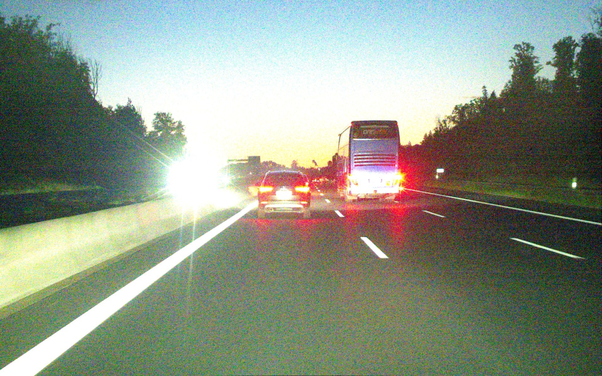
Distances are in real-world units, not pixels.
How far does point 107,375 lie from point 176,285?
6179 millimetres

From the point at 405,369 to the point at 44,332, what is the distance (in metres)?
3.68

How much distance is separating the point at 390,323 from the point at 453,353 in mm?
1865

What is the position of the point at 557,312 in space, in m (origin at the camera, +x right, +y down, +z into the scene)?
(2.82, 1.40, 11.73)

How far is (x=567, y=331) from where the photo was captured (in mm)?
10376

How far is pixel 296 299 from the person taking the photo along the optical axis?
12.7 metres

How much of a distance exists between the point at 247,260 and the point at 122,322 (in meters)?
7.58

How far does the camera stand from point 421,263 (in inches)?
703

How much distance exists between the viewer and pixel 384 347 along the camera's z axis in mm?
9323

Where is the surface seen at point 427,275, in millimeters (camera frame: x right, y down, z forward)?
(1858, 1311, 15513)

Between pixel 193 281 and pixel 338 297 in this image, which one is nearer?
pixel 338 297

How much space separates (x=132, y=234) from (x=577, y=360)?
13.4 meters

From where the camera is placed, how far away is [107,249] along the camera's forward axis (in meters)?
18.0

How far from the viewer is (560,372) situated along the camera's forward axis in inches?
327

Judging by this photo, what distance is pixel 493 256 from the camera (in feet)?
63.1

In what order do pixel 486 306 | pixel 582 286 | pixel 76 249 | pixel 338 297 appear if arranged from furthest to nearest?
pixel 76 249 → pixel 582 286 → pixel 338 297 → pixel 486 306

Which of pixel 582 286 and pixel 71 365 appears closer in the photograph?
pixel 71 365

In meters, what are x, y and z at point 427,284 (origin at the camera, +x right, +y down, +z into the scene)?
(1.74, 1.34, 14.54)

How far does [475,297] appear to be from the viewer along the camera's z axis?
1304 centimetres

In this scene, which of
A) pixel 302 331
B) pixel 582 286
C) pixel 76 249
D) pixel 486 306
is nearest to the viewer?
pixel 302 331

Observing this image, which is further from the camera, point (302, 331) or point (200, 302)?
point (200, 302)

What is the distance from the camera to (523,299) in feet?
42.5

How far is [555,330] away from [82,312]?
4.88 metres
